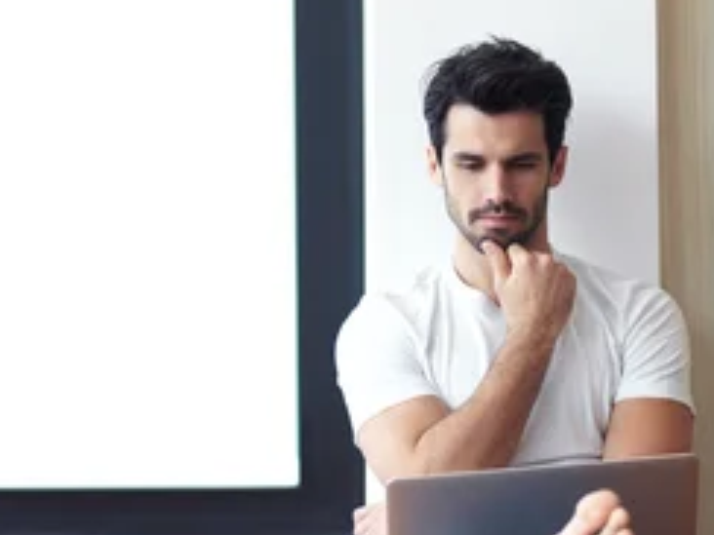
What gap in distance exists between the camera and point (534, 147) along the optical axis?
114 inches

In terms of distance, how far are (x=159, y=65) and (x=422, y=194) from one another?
1.99m

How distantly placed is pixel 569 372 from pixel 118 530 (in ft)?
7.34

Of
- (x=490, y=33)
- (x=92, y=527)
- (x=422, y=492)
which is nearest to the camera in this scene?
(x=422, y=492)

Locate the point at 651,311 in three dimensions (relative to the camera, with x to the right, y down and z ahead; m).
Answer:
(0.41, 0.06, 2.89)

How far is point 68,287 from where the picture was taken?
16.2 ft

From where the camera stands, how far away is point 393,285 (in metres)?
3.10

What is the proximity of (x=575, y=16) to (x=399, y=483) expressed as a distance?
3.22 feet

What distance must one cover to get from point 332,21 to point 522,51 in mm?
2048

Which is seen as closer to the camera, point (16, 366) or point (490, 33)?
point (490, 33)

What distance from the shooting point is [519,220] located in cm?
288

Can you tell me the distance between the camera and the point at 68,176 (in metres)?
4.95

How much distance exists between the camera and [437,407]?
279cm

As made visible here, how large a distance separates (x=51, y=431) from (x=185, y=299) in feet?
1.50

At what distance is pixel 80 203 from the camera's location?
4956 millimetres

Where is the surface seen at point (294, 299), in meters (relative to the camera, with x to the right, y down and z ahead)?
(-0.15, 0.08, 4.95)

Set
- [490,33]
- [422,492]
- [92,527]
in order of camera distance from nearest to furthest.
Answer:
[422,492]
[490,33]
[92,527]

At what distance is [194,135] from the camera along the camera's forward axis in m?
4.97

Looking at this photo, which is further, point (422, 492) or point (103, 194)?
point (103, 194)

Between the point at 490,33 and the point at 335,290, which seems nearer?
the point at 490,33

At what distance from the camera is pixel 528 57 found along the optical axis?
2.90 metres

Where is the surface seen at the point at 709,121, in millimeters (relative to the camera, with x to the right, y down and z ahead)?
(533, -222, 3132)

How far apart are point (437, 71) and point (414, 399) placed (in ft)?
1.61
